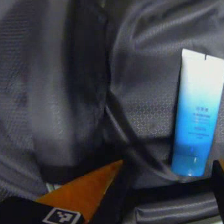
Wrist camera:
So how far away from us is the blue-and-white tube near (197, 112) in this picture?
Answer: 16.9 cm
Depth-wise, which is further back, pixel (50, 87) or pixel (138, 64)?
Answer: Pixel (138, 64)
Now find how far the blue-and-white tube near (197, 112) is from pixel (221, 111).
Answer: 3.1 cm
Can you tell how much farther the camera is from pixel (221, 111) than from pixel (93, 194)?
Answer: 6.6 cm
